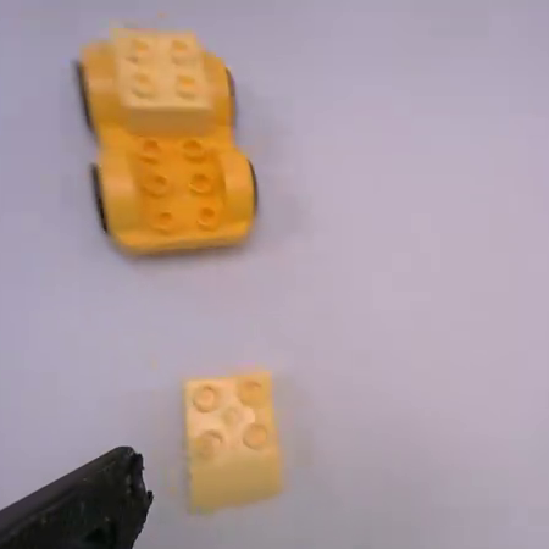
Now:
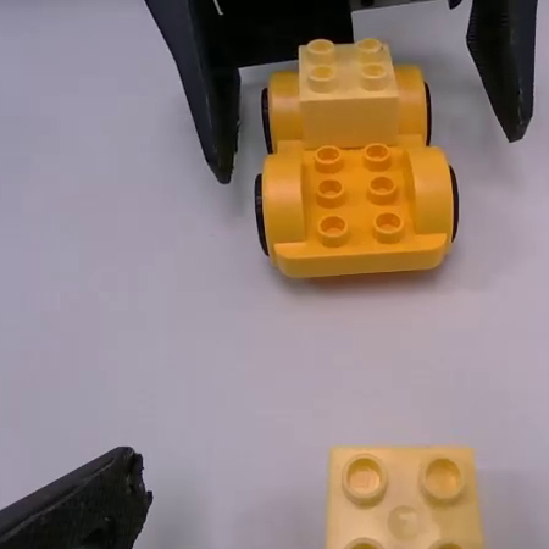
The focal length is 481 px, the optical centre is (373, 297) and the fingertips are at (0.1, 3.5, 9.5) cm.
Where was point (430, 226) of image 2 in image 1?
[237, 215]
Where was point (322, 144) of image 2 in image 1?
[144, 135]
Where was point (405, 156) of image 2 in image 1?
[216, 155]
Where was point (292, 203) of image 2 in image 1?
[127, 197]
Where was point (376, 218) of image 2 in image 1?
[197, 212]
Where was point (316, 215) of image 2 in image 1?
[148, 208]
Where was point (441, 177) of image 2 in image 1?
[244, 176]
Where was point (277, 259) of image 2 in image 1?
[119, 242]
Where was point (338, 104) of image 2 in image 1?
[157, 110]
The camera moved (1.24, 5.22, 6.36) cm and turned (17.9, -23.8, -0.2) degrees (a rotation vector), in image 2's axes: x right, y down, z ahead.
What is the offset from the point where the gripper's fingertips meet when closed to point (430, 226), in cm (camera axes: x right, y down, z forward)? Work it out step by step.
In image 1: (237, 215)
Lens distortion: small
With the camera's turn undone = (237, 215) rotated by (-17.9, 23.8, 0.2) degrees = (442, 369)
Disparity in y = 369 − 226 = 143 px
Pixels from centre = 369 − 297 = 72 px
Depth = (focal length × move down − pixels from centre × move ahead) ÷ disparity = (481 × 5.22 − 72 × 6.36) ÷ 143 = (2510.82 − 457.92) ÷ 143 = 2052.9 ÷ 143 = 14.4 cm
Right of the camera = (x − centre x) × depth ÷ focal length = (430 − 373) × 14.4 ÷ 481 = 1.7 cm
Down from the camera = (y − centre y) × depth ÷ focal length = (226 − 297) × 14.4 ÷ 481 = -2.1 cm
From the fingertips = (right, down, depth) − fingertips = (1.7, -2.1, 14.4) − (0.1, 3.5, 9.5) = (1.6, -5.6, 4.9) cm
Between the fingers? no
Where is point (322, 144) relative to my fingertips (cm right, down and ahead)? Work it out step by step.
In image 1: (144, 135)
Lens distortion: small
With the camera's turn undone = (144, 135) rotated by (-17.9, 23.8, 0.2) degrees = (366, 300)
Disparity in y = 300 − 144 = 156 px
Pixels from centre = 300 − 297 = 3 px
Depth = (focal length × move down − pixels from centre × move ahead) ÷ disparity = (481 × 5.22 − 3 × 6.36) ÷ 156 = (2510.82 − 19.08) ÷ 156 = 2491.74 ÷ 156 = 16.0 cm
Right of the camera = (x − centre x) × depth ÷ focal length = (322 − 373) × 16.0 ÷ 481 = -1.7 cm
Down from the camera = (y − centre y) × depth ÷ focal length = (144 − 297) × 16.0 ÷ 481 = -5.1 cm
From the fingertips = (right, down, depth) − fingertips = (-1.7, -5.1, 16.0) − (0.1, 3.5, 9.5) = (-1.8, -8.6, 6.5) cm
Between the fingers? no
